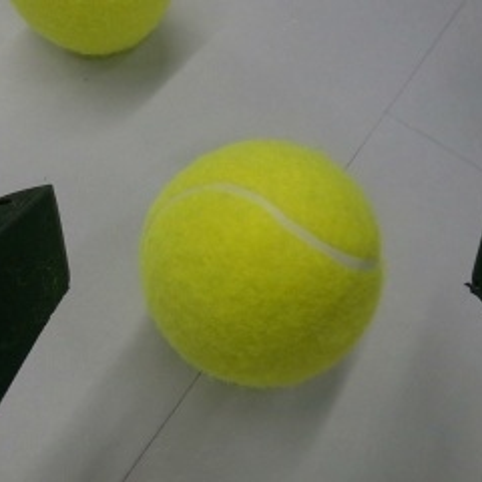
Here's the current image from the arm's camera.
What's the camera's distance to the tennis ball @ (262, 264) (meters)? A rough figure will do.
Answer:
About 0.09 meters.
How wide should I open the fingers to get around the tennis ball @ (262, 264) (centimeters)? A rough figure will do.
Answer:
About 6 centimeters.
